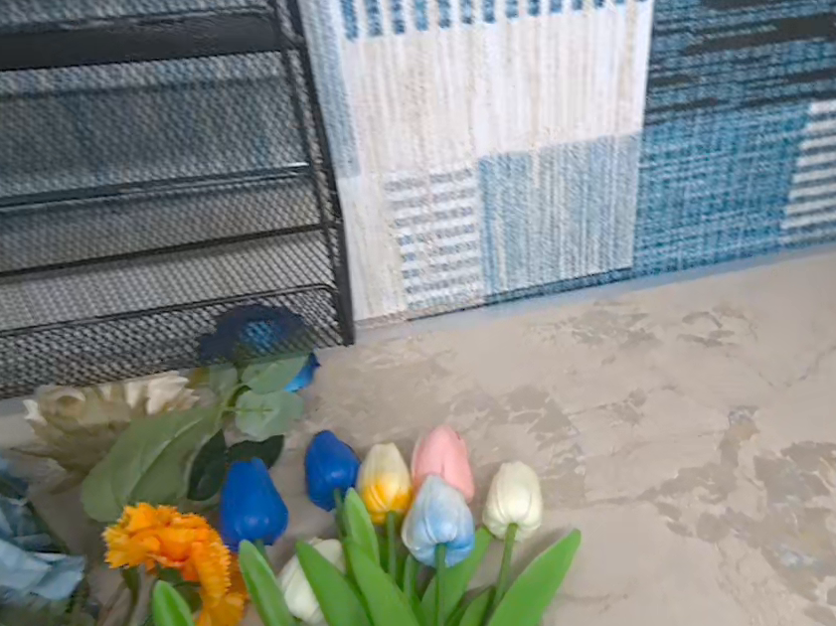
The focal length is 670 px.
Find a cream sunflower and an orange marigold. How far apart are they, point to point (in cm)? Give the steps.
Cream sunflower: at (107, 414), depth ≈ 38.4 cm
Orange marigold: at (177, 548), depth ≈ 33.4 cm
Difference in the image plane ≈ 8.9 cm
Depth difference = 38.4 - 33.4 = 5.0 cm
Straight-line distance = √(difference in the image plane² + depth difference²) = √(8.9² + 5.0²) = 10.2 cm
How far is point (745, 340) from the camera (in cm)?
49.4
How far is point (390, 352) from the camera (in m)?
0.503
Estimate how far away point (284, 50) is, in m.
0.382
